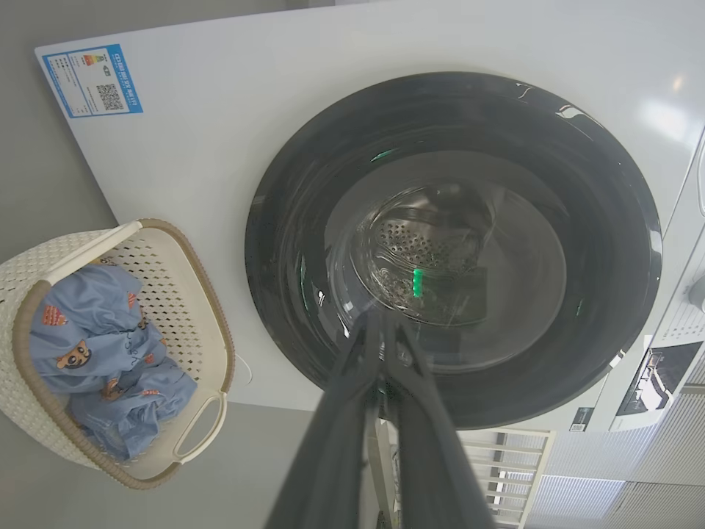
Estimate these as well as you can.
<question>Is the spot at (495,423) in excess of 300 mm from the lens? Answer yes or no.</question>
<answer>Yes</answer>
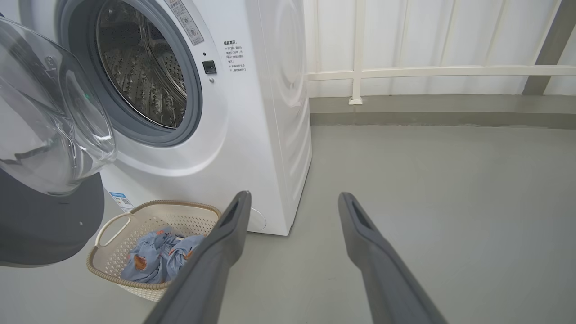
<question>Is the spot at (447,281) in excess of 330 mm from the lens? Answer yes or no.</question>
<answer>Yes</answer>
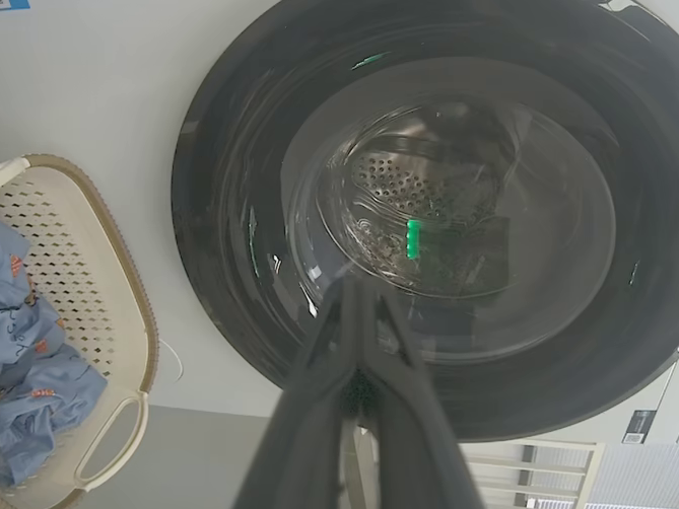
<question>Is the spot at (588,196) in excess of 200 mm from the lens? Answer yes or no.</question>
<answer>Yes</answer>
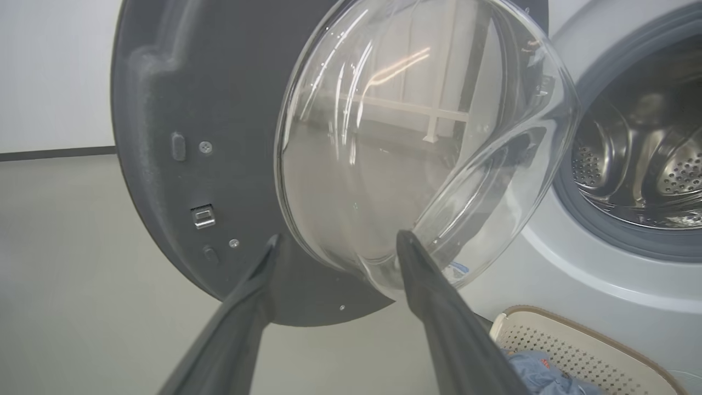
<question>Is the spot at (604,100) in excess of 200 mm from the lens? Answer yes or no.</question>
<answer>Yes</answer>
